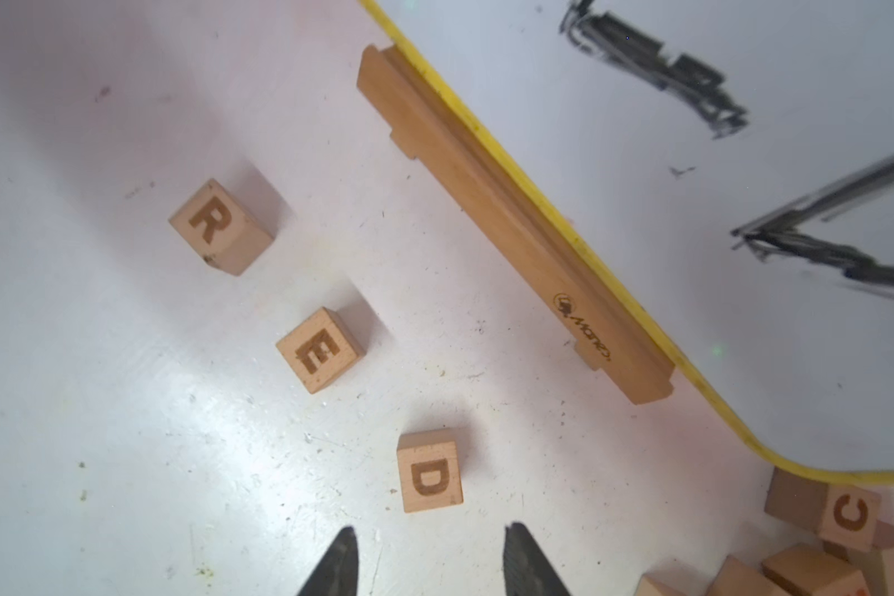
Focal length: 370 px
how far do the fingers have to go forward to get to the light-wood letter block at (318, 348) 4.0 inches
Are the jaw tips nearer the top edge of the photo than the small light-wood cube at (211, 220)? no
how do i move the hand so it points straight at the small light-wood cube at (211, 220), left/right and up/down left by 4.5 inches; up by 2.0 inches
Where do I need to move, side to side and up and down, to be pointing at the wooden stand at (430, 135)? left by 0.2 inches; up by 3.4 inches
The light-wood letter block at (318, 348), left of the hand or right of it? left
